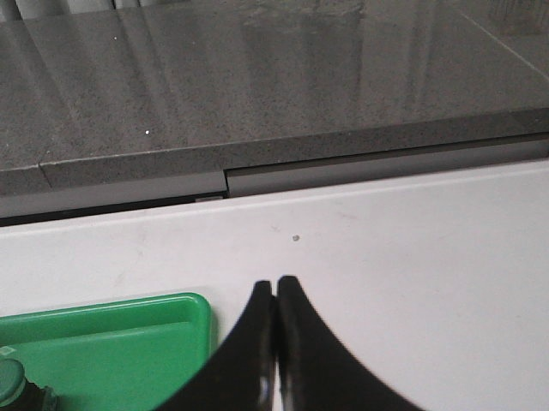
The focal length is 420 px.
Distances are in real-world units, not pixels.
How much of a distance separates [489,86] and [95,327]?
1.946 feet

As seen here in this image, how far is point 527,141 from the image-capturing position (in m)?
0.60

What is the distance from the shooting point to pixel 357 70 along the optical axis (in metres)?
0.67

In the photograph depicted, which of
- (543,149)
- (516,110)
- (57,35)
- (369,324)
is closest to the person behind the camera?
(369,324)

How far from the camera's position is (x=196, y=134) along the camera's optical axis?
0.56 meters

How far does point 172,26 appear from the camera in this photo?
0.89 m

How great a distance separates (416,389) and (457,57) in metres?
0.52

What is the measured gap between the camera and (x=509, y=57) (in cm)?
66.6

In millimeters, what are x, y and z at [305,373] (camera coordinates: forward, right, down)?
(70, 6, 30)

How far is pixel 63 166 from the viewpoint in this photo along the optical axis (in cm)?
53.8

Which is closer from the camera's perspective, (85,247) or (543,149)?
(85,247)

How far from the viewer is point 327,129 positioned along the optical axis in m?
0.55

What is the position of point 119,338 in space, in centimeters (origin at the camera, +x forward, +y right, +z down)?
(44.7, -16.0, 15.1)

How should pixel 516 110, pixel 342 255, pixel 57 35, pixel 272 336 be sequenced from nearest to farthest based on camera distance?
pixel 272 336
pixel 342 255
pixel 516 110
pixel 57 35

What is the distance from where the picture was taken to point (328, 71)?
2.223 feet

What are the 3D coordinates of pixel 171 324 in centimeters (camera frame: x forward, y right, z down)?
(45.6, -10.7, 13.8)

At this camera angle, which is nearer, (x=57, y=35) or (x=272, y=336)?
(x=272, y=336)

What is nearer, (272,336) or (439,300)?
(272,336)

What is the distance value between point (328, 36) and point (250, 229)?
0.43 meters

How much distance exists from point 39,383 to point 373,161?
473mm

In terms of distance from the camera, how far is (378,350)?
0.42 m

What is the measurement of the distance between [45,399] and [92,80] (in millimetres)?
518

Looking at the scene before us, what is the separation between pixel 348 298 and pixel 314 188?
190 millimetres
